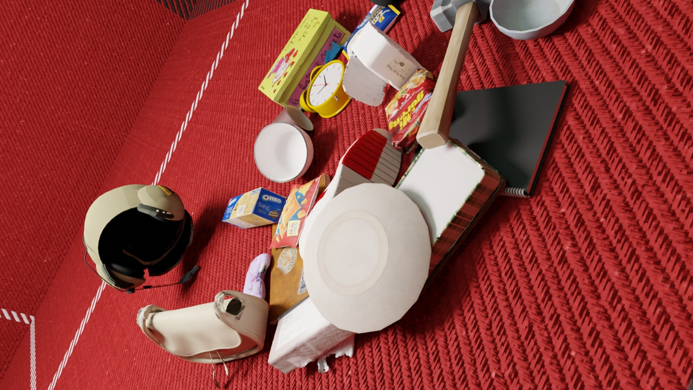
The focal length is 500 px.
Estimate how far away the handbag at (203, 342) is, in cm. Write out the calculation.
Edge pixels: (136, 320), (267, 320)
Physical size: about 22.2 cm
Size in the image = 267 - 136 = 131 px
Distance from the camera = focal length * physical size / size in the image = 500 * 22.2 / 131 = 84.7 cm
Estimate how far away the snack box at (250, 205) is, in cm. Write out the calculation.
Edge pixels: (226, 207), (282, 207)
Physical size: about 11.3 cm
Size in the image = 282 - 226 = 56 px
Distance from the camera = focal length * physical size / size in the image = 500 * 11.3 / 56 = 100.9 cm
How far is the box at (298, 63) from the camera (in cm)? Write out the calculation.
Edge pixels: (330, 14), (272, 101)
Physical size: about 23.4 cm
Size in the image = sqrt((330 - 272)^2 + (101 - 14)^2) = 105 px
Distance from the camera = focal length * physical size / size in the image = 500 * 23.4 / 105 = 111.4 cm
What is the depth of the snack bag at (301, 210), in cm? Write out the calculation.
Edge pixels: (322, 174), (286, 246)
Physical size: about 14.1 cm
Size in the image = sqrt((322 - 286)^2 + (246 - 174)^2) = 80 px
Distance from the camera = focal length * physical size / size in the image = 500 * 14.1 / 80 = 88.1 cm
